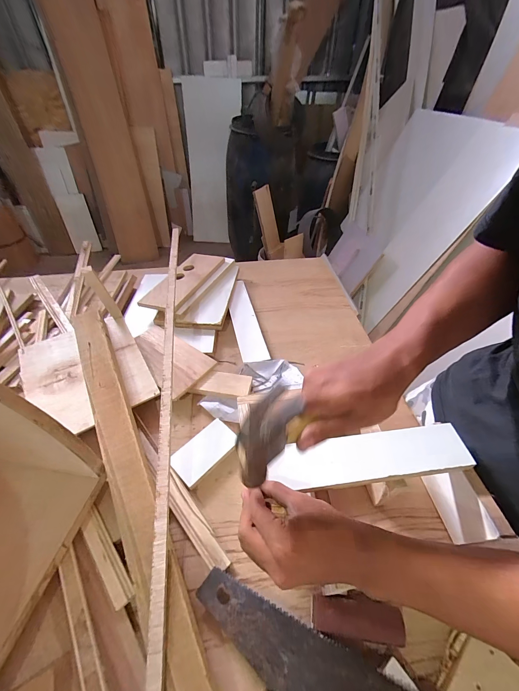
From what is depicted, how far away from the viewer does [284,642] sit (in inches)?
12.49

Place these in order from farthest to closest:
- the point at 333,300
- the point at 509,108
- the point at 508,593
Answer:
the point at 509,108
the point at 333,300
the point at 508,593

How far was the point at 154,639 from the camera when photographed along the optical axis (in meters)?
0.30

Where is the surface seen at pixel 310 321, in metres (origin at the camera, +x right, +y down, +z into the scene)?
(0.137, -0.065, 0.756)

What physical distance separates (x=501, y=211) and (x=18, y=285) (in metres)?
1.20

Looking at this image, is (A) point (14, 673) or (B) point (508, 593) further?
(A) point (14, 673)

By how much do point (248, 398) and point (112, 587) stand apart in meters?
0.30

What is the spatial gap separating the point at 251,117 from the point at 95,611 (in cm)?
238.6

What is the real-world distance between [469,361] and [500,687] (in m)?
0.38

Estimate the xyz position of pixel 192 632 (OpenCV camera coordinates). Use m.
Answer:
(-0.075, 0.322, 0.315)

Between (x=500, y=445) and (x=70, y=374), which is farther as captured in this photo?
(x=70, y=374)

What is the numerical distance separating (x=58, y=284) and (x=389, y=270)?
1384 millimetres

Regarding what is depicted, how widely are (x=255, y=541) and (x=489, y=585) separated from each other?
0.20 metres

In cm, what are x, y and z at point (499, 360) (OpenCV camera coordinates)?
(35.9, 2.3, 41.8)

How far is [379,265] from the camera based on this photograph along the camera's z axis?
1387 mm

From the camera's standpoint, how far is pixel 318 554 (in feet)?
0.85

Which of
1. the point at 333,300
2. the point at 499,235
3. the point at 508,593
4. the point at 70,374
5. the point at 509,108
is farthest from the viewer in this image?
the point at 509,108

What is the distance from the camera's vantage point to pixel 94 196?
2292 mm

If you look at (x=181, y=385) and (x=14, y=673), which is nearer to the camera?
(x=14, y=673)

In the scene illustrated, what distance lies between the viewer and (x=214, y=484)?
0.46m

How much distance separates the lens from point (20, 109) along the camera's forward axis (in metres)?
1.78

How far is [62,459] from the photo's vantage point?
1.446 feet

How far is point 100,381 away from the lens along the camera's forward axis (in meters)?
0.52
